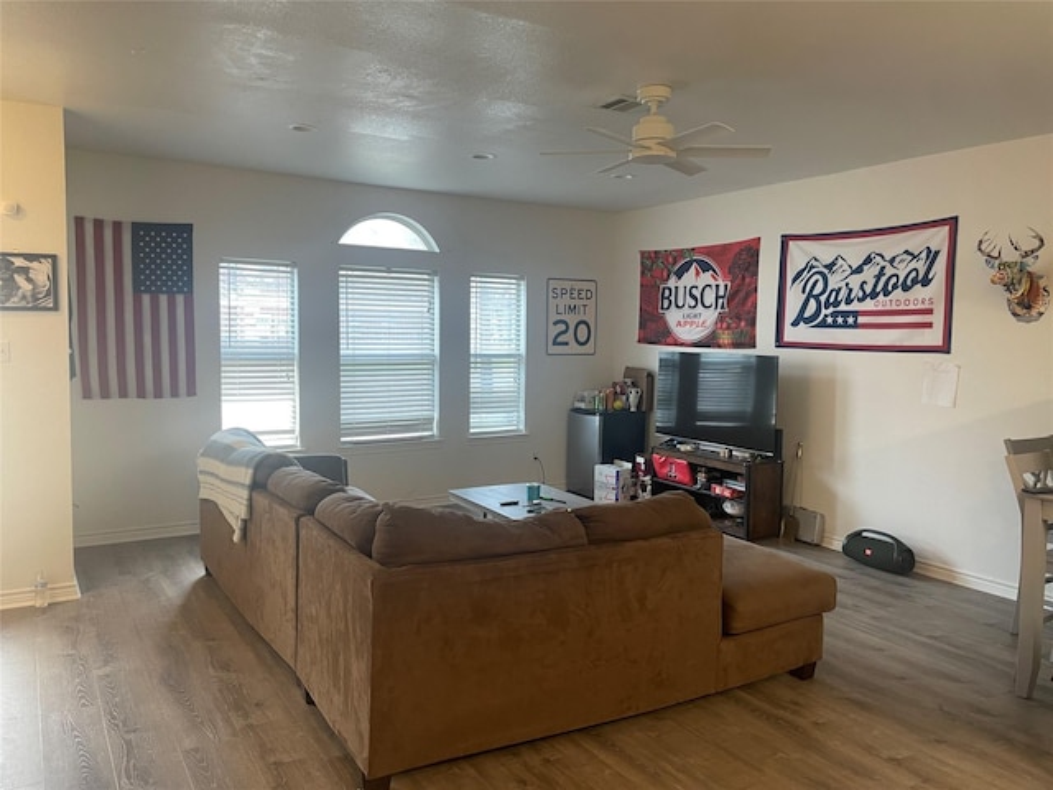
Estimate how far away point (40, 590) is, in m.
4.191
